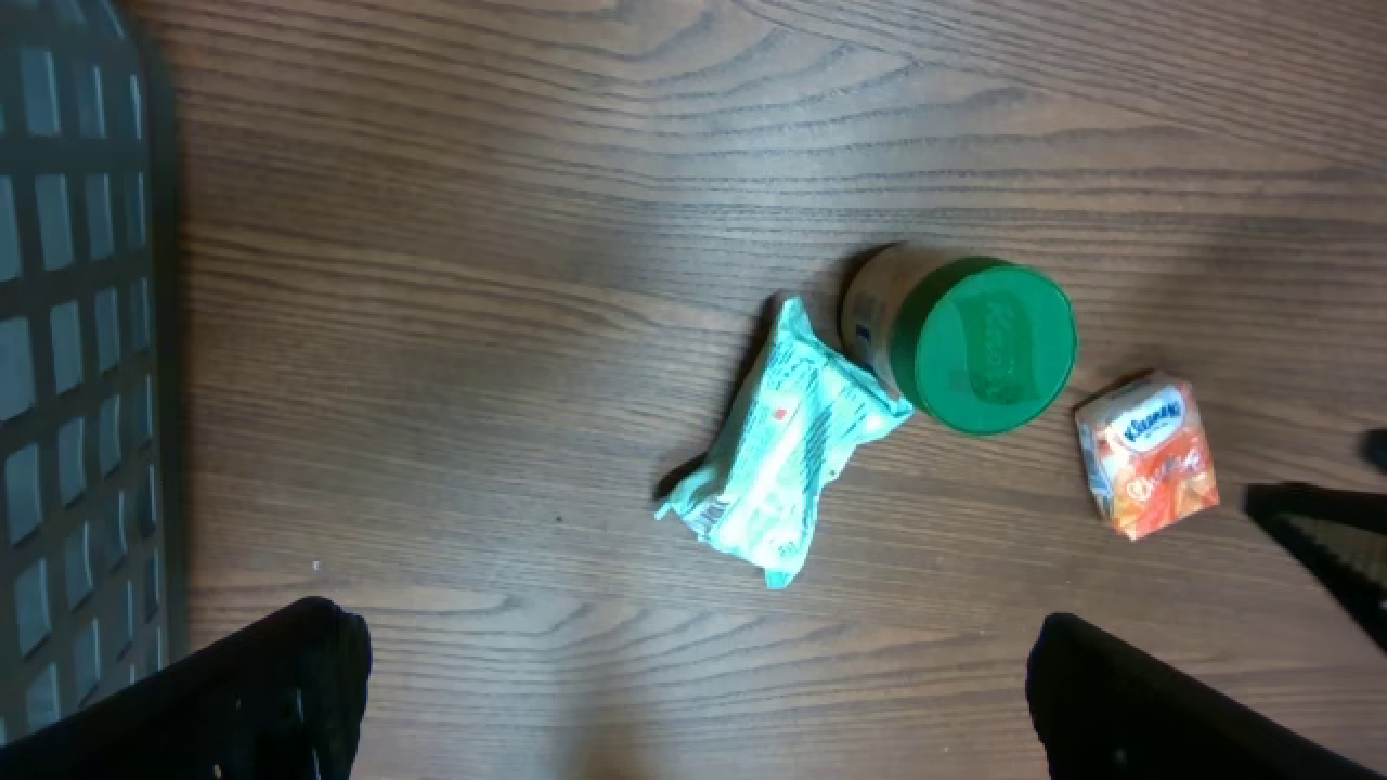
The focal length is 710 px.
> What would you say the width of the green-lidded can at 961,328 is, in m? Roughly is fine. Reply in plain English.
The span of the green-lidded can at 961,328 from edge to edge is 0.06 meters.
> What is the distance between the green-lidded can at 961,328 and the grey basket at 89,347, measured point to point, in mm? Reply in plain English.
Measured in 3D, the distance from the green-lidded can at 961,328 to the grey basket at 89,347 is 287 millimeters.
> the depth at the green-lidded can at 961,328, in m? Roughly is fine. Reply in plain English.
The green-lidded can at 961,328 appears at a camera distance of 0.25 meters.
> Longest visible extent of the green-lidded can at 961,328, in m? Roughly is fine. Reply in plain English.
The longest measurement of the green-lidded can at 961,328 is around 0.09 meters.
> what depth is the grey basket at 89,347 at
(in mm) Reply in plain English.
The grey basket at 89,347 appears at a camera distance of 217 millimeters.
